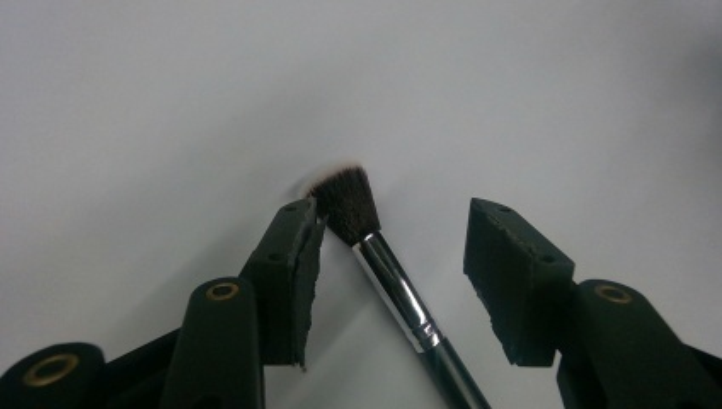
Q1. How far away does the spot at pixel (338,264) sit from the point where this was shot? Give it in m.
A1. 0.152

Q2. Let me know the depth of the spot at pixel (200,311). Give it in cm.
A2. 6.4

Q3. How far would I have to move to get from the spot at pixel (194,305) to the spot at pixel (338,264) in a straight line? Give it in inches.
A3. 3.5

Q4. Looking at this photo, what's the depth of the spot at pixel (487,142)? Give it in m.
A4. 0.183

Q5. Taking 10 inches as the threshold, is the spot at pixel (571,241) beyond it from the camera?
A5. Nope

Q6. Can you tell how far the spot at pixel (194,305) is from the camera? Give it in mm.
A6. 65

